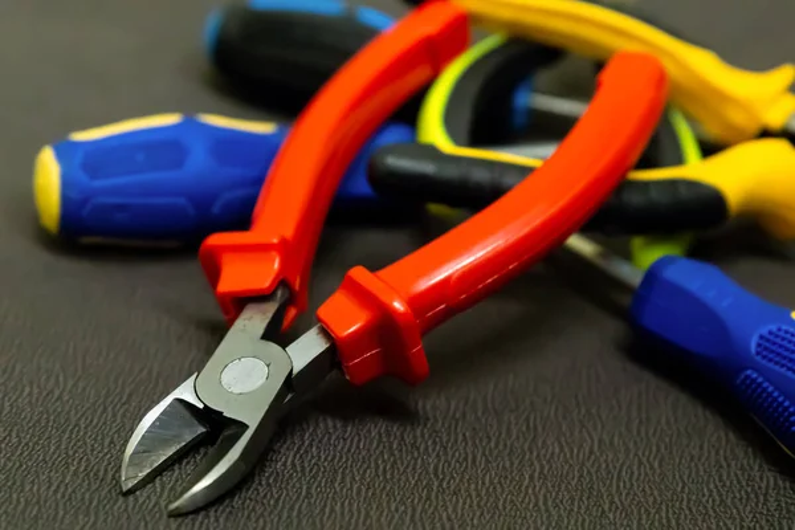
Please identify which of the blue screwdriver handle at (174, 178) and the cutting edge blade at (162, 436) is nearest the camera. It's the cutting edge blade.
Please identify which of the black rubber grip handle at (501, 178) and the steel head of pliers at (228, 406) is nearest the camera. It's the steel head of pliers.
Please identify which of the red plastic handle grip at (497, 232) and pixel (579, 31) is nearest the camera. It's the red plastic handle grip at (497, 232).
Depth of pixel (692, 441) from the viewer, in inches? Looks like 9.1 in.
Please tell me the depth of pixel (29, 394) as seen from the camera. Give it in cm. The camera is 23.4 cm from pixel (29, 394).
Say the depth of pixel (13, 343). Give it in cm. 24.4 cm.
